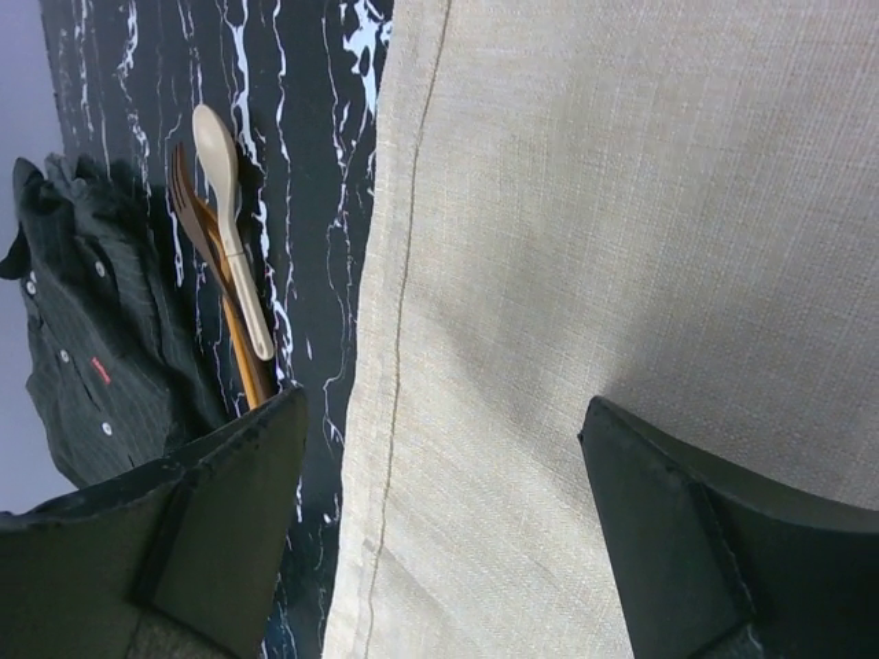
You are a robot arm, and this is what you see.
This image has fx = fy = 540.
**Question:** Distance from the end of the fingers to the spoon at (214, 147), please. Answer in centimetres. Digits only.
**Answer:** 20.4

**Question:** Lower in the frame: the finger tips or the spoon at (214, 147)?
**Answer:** the finger tips

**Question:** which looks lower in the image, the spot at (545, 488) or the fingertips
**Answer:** the spot at (545, 488)

